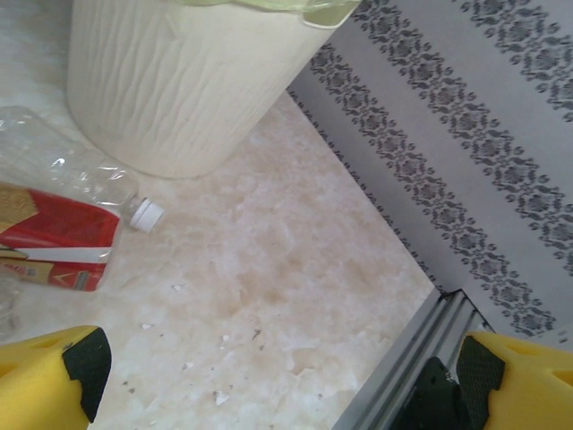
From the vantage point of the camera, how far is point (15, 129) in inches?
12.35

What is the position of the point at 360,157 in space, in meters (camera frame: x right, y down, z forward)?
(0.171, -0.130, 0.757)

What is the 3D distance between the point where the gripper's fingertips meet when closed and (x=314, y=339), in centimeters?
35.7

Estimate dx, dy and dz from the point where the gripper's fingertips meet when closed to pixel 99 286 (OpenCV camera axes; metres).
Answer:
(-0.155, 0.024, 0.205)

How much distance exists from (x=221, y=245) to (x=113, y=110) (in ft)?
0.616

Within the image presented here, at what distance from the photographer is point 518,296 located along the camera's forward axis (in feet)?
2.069

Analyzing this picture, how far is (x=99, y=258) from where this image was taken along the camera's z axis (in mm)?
275

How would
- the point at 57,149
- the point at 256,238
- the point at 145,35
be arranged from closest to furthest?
the point at 145,35
the point at 57,149
the point at 256,238

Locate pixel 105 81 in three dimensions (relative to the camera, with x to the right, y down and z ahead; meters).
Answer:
(-0.168, -0.131, 0.335)

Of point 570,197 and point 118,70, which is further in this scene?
point 570,197

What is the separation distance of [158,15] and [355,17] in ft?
1.758

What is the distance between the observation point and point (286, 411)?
0.360 meters

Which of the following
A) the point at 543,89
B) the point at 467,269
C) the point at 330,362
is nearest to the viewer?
the point at 330,362

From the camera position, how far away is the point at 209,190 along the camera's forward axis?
18.32 inches

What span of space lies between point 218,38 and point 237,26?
0.019 meters

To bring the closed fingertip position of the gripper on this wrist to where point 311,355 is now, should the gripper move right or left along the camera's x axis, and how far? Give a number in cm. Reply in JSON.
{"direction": "right", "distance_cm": 3.5}

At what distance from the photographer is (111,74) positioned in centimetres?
32.7

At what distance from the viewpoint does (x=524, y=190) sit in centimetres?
58.4

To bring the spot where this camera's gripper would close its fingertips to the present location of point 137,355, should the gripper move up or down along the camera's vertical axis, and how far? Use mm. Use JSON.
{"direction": "down", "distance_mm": 88}

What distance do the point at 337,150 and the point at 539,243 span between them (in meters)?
0.416

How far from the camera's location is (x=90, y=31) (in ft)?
1.028

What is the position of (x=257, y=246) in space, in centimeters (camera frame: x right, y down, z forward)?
(-3.0, 3.7, 45.9)

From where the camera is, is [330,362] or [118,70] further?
[330,362]

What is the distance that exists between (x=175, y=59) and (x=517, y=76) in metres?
0.536

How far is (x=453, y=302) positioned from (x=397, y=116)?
1.213ft

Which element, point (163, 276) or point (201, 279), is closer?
point (163, 276)

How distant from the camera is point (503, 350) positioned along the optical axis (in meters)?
0.078
